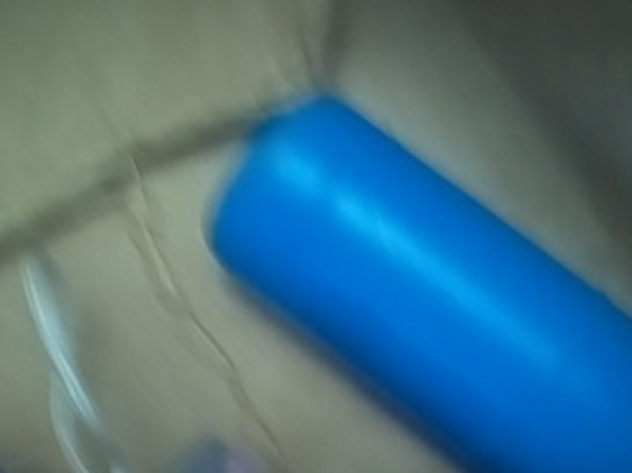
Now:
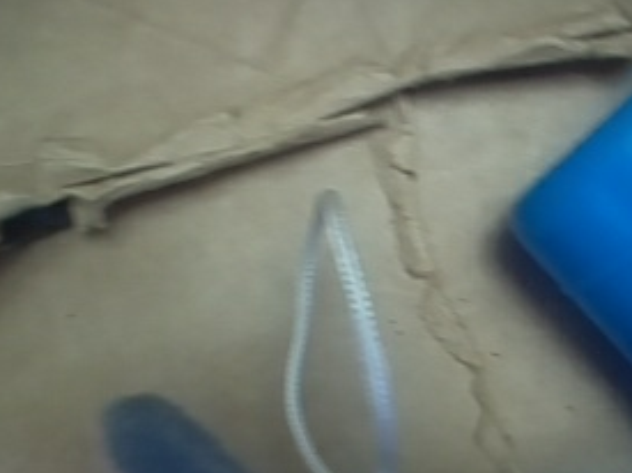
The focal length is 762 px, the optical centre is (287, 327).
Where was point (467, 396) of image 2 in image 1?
[228, 404]
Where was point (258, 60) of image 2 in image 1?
[18, 156]
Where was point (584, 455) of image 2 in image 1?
[333, 439]
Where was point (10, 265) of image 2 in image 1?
out of view
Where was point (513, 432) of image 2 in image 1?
[270, 429]
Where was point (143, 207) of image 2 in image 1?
out of view
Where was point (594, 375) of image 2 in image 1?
[329, 371]
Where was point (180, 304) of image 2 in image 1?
out of view
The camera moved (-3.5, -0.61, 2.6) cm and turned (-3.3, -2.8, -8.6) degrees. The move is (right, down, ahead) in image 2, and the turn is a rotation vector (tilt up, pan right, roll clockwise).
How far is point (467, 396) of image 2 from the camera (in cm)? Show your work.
In image 1: (228, 404)
Lens distortion: small
With the camera's turn undone = (228, 404) rotated by (3.3, 2.8, 8.6) degrees = (258, 353)
Parallax in x = 258 - 467 = -209 px
Pixels from centre = 258 - 287 = -29 px
Depth = (focal length * move right - pixels from centre * move ahead) / parallax = (762 * (-3.5) - (-29) * 2.6) / (-209) = (-2667 - (-75.4)) / (-209) = -2591.6 / (-209) = 12.4 cm
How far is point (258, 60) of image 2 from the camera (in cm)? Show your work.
In image 1: (18, 156)
Lens distortion: small
With the camera's turn undone = (18, 156) rotated by (3.3, 2.8, 8.6) degrees = (87, 77)
Parallax in x = 87 - 258 = -171 px
Pixels from centre = 87 - 287 = -200 px
Depth = (focal length * move right - pixels from centre * move ahead) / parallax = (762 * (-3.5) - (-200) * 2.6) / (-171) = (-2667 - (-520)) / (-171) = -2147 / (-171) = 12.6 cm
